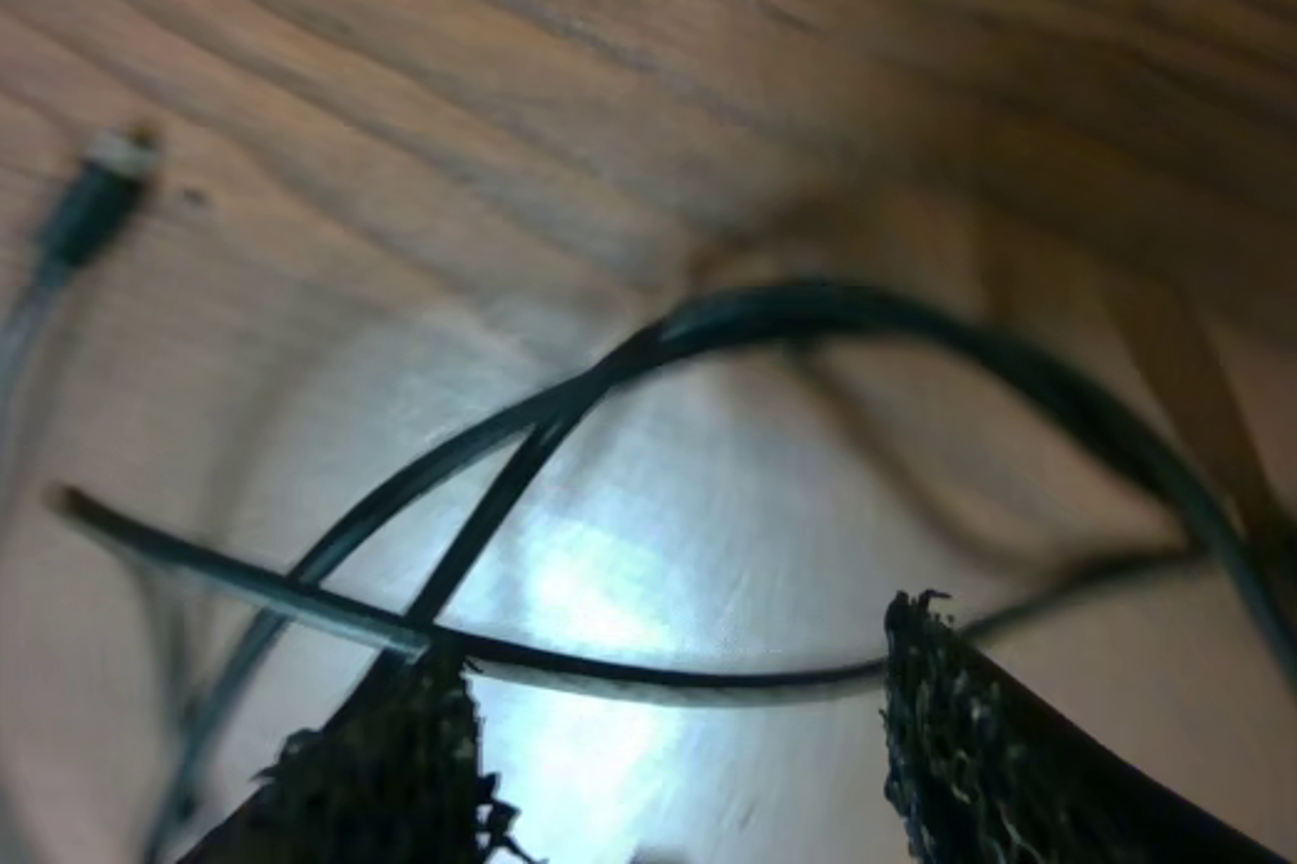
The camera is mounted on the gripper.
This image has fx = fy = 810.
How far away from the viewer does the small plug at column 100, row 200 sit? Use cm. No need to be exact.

about 16 centimetres

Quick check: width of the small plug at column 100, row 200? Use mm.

about 14 millimetres

